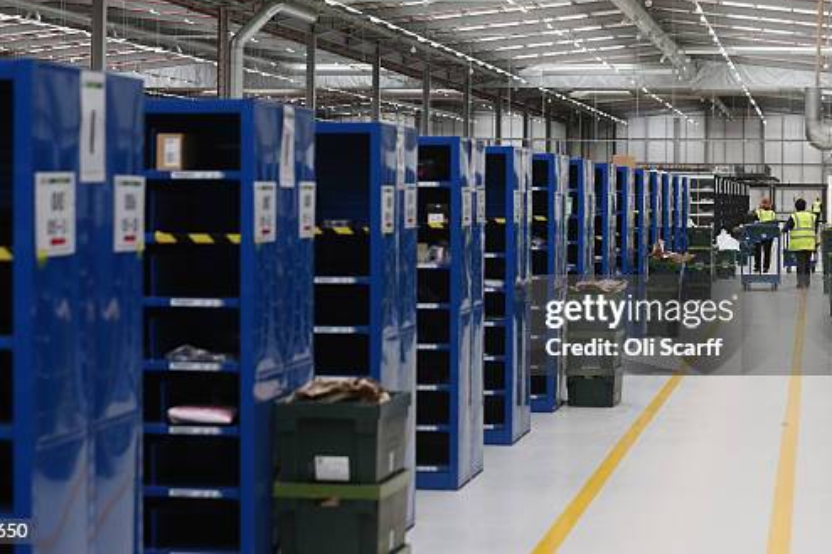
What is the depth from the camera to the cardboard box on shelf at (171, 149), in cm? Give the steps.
Edges: (170, 133), (170, 170)
Physical span across the line of sight ≈ 18.4 cm
Span in pixels = 170 − 133 = 37 px
Focal length ≈ 1610 px
Distance = focal length × physical span / span in pixels = 1610 × 18.4 / 37 = 800.6 cm
